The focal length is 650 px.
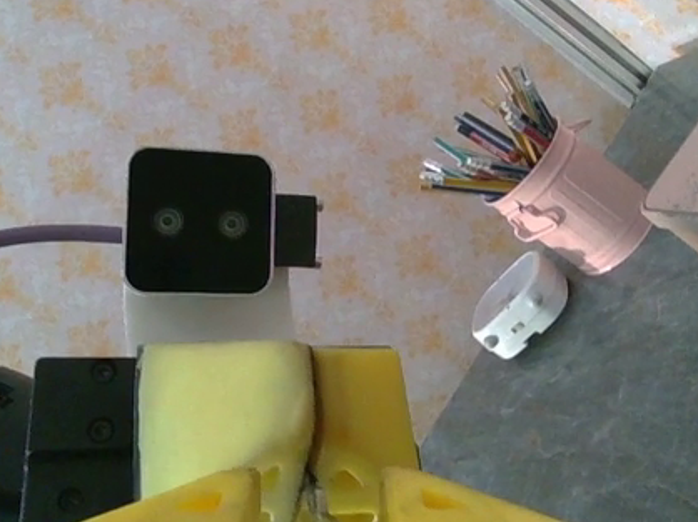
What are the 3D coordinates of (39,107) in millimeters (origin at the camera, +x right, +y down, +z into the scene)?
(-336, -167, 688)

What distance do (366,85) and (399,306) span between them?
0.852ft

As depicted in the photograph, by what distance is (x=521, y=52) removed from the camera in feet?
2.610

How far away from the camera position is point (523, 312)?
58.1cm

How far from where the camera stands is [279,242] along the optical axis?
0.192m

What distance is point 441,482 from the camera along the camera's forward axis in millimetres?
85

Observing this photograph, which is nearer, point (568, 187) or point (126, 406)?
point (126, 406)

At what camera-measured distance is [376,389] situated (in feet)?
0.363

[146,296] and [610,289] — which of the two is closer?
[146,296]

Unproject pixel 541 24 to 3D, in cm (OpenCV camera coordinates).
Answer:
(23.1, -28.4, 78.7)

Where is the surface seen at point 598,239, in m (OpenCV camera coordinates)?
(0.211, -0.019, 0.560)

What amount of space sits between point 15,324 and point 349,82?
1.503 ft

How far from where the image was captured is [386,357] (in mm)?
116

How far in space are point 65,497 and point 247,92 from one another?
63.2cm

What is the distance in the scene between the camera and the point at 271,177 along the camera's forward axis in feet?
0.630

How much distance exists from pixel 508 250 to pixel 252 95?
352mm

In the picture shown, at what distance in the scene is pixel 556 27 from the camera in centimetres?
78.2

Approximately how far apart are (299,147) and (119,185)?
0.205 metres

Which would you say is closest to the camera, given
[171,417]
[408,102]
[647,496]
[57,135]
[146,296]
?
[171,417]

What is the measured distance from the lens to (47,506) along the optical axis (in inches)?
5.93

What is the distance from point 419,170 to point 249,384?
0.688 metres

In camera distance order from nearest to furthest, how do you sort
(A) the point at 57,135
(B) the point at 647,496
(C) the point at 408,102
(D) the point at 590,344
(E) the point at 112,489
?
(E) the point at 112,489 → (B) the point at 647,496 → (D) the point at 590,344 → (A) the point at 57,135 → (C) the point at 408,102

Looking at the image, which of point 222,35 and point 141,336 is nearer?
point 141,336
